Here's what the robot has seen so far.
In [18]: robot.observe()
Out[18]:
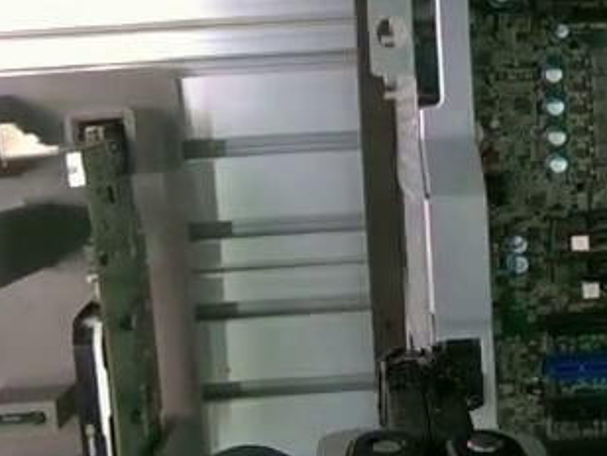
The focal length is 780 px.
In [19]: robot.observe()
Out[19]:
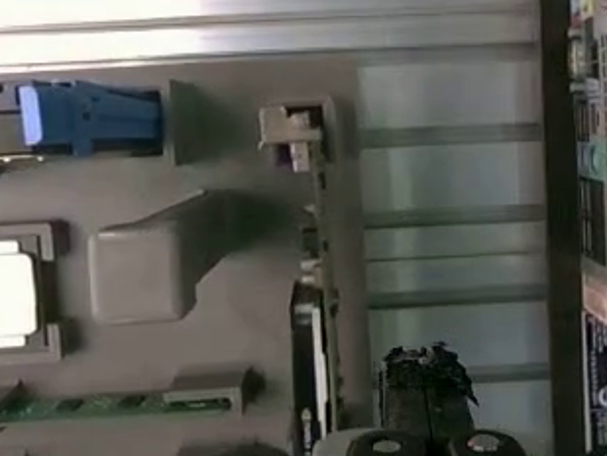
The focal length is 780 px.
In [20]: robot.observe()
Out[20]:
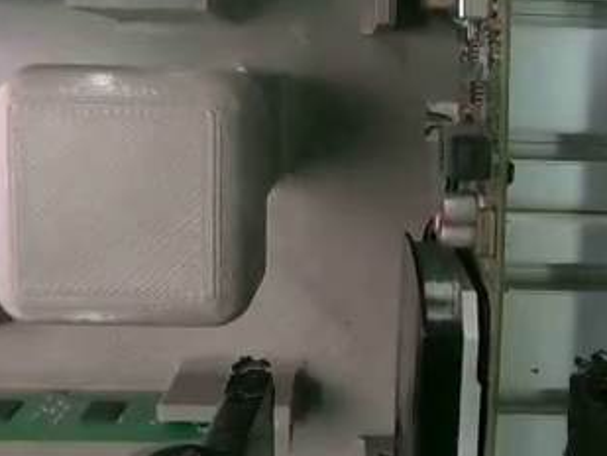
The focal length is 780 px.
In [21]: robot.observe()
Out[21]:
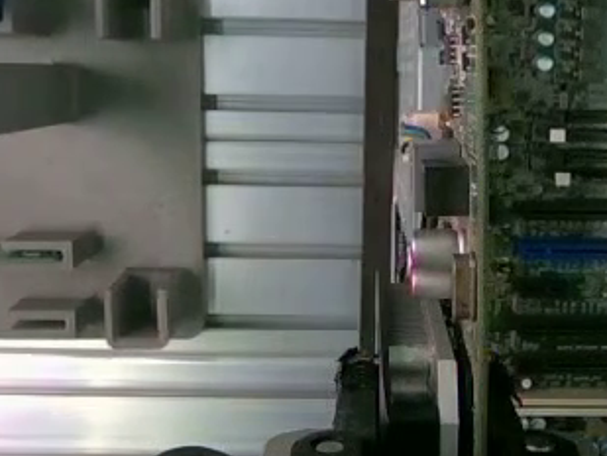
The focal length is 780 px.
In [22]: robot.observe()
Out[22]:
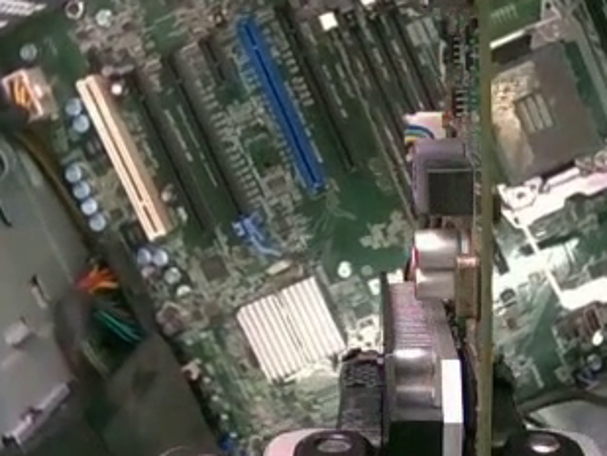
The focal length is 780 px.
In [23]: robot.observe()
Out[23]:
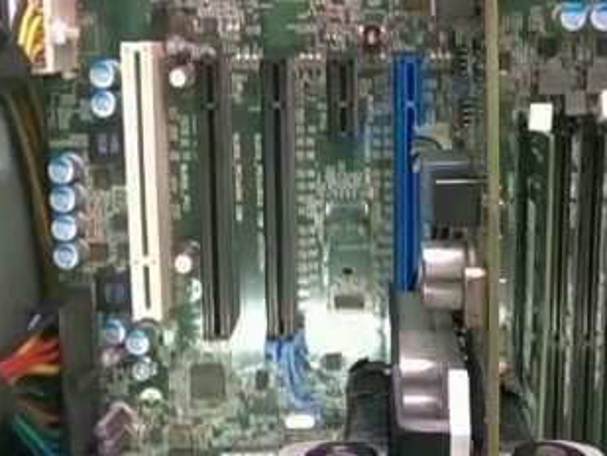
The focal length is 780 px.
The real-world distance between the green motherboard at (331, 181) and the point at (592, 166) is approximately 3.3 in.
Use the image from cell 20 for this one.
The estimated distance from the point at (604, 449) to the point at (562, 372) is 4.7 in.
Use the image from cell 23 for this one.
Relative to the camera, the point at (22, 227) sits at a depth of 10.0 in.
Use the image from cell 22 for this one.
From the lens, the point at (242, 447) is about 16.8 in away.
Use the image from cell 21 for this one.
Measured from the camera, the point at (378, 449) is 4.6 in away.
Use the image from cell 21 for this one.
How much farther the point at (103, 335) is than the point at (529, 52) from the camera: 2.2 in.
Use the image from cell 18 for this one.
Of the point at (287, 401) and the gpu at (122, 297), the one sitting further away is the point at (287, 401).
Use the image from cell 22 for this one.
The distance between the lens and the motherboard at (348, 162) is 15.1 in.
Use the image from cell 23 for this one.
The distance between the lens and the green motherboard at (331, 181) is 9.8 in.
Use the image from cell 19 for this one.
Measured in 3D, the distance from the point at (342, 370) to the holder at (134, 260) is 6.8 in.
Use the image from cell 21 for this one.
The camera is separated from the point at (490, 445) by 4.6 in.
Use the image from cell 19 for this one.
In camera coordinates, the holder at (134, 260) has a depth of 9.4 in.
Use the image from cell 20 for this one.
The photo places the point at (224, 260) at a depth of 3.4 in.
